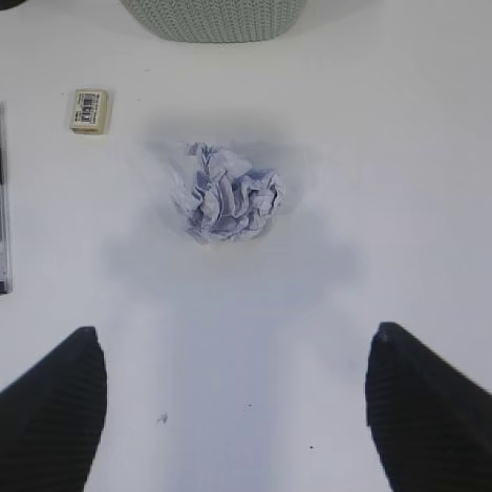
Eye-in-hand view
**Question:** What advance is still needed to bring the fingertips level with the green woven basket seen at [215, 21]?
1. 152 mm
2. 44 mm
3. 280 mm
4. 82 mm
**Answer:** 3

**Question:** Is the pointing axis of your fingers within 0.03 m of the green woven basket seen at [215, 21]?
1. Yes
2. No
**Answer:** 2

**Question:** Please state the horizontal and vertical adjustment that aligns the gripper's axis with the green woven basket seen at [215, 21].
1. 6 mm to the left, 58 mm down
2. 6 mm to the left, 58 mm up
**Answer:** 2

